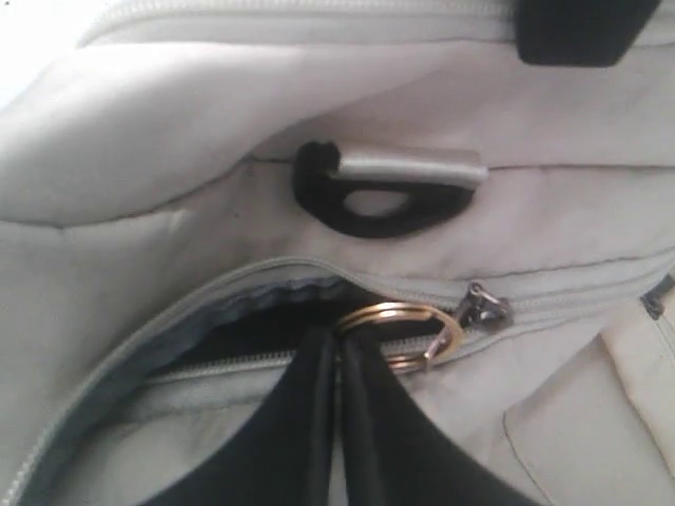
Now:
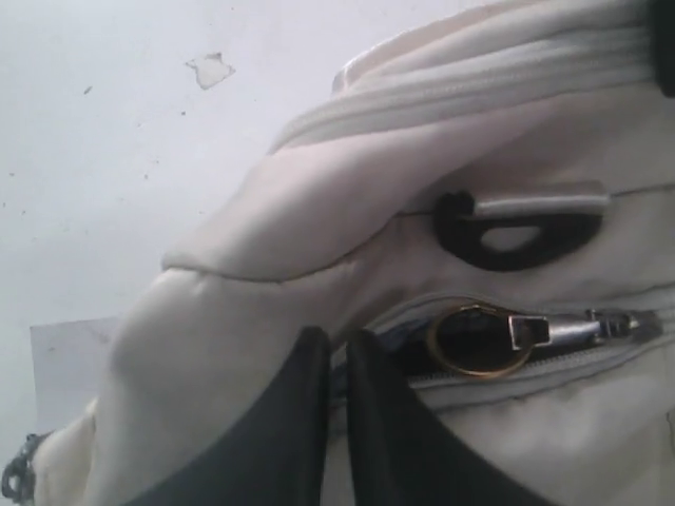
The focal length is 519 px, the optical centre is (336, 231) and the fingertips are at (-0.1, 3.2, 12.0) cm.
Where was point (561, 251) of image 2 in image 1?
[426, 223]
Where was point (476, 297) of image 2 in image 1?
[330, 267]
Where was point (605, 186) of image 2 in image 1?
[483, 158]
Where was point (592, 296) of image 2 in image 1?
[448, 276]
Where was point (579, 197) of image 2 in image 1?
[456, 167]
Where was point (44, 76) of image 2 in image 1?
out of view
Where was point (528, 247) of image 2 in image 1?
[393, 215]
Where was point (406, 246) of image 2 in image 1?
[255, 198]
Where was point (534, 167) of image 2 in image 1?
[410, 123]
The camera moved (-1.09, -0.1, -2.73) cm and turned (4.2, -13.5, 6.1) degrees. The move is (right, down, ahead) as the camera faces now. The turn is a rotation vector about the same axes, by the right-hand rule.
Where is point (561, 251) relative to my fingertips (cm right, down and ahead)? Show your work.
Same point in image 1: (426, 223)
Lens distortion: small
Without the rotation = (426, 223) rotated by (-4.2, 13.5, -6.1) degrees = (560, 245)
Disparity in y = 245 - 251 = -6 px, too small to triangulate
Depth by eye ≈ 14.4 cm
Right of the camera = (x - centre x) · depth / focal length = (561 - 336) · 14.4 / 519 = 6.2 cm
Down from the camera = (y - centre y) · depth / focal length = (251 - 231) · 14.4 / 519 = 0.6 cm
Offset = (right, down, depth) - fingertips = (6.2, 0.6, 14.4) - (-0.1, 3.2, 12.0) = (6.3, -2.6, 2.4) cm
Between the fingers? no
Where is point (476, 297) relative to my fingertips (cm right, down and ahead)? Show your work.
Same point in image 1: (330, 267)
Lens distortion: small
Without the rotation = (330, 267) rotated by (-4.2, 13.5, -6.1) degrees = (461, 301)
Disparity in x = 461 - 476 = -15 px
Pixels from centre = 461 - 336 = 125 px
Depth = (focal length · move right - pixels from centre · move ahead) / disparity = (519 · (-1.09) - 125 · (-2.73)) / (-15) = (-565.71 - (-341.25)) / (-15) = -224.46 / (-15) = 15.0 cm
Right of the camera = (x - centre x) · depth / focal length = (476 - 336) · 15.0 / 519 = 4.0 cm
Down from the camera = (y - centre y) · depth / focal length = (297 - 231) · 15.0 / 519 = 1.9 cm
Offset = (right, down, depth) - fingertips = (4.0, 1.9, 15.0) - (-0.1, 3.2, 12.0) = (4.1, -1.3, 3.0) cm
Between the fingers? no
